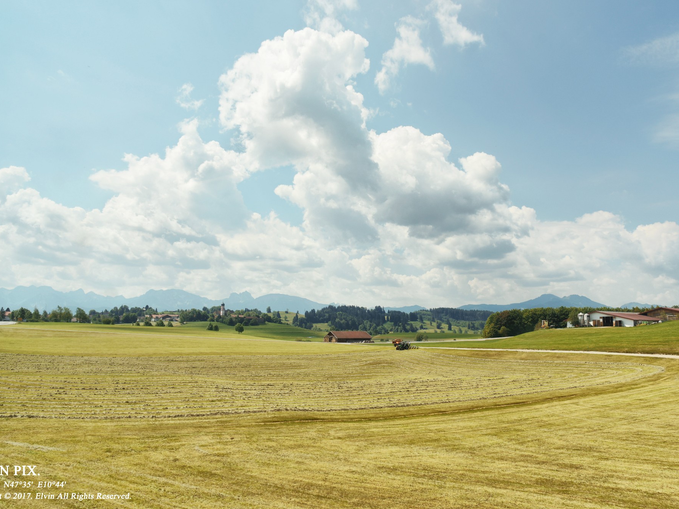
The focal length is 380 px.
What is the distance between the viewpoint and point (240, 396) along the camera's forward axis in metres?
26.8

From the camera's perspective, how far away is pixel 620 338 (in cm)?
6412

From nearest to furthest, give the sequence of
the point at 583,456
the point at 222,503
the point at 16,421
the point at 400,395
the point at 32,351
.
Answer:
the point at 222,503, the point at 583,456, the point at 16,421, the point at 400,395, the point at 32,351

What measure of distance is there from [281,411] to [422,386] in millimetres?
14547

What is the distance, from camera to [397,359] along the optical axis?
179 ft

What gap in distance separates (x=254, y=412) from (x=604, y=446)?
56.4 ft

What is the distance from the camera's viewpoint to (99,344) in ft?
253

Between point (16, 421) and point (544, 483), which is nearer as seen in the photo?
point (544, 483)

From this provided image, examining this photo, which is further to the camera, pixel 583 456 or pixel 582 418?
pixel 582 418

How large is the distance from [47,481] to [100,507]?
10.4 feet

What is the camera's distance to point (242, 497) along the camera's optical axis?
1141cm

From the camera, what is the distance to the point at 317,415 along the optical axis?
862 inches

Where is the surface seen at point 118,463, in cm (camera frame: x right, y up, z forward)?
(-789, -751, 1374)

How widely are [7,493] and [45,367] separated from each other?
114ft

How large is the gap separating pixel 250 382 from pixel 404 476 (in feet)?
78.2

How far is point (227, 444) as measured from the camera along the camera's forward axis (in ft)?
53.6

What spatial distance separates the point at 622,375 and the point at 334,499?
3664cm

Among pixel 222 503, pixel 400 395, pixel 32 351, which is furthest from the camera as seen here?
pixel 32 351

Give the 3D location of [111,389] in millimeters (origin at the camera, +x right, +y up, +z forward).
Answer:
(-16719, -9949, 28192)

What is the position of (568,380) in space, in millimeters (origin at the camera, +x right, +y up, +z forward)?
(20459, -11361, 34367)

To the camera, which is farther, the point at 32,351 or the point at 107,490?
the point at 32,351

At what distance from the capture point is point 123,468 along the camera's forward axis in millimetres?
13323

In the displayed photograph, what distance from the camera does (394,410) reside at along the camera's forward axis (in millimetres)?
23142
